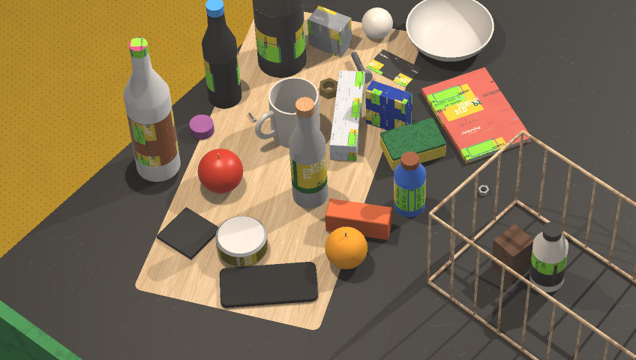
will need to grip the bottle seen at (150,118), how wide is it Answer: 0.08 m
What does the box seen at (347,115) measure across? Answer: 0.05 m
